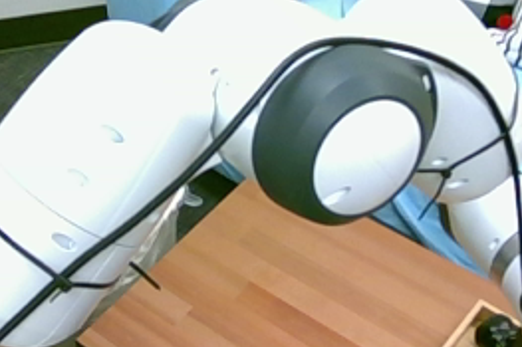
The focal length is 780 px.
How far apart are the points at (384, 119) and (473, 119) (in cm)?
13.0
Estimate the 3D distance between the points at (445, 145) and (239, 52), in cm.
16.5
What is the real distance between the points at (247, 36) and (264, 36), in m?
0.013
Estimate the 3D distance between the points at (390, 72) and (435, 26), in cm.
8.2
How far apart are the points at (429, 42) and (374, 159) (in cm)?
11.4
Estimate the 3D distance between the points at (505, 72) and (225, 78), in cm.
19.3
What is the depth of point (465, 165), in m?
0.541
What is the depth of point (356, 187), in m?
0.422
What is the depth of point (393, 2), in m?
0.502
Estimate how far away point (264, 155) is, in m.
0.428
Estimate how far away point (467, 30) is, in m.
0.488
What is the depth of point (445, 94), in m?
0.495
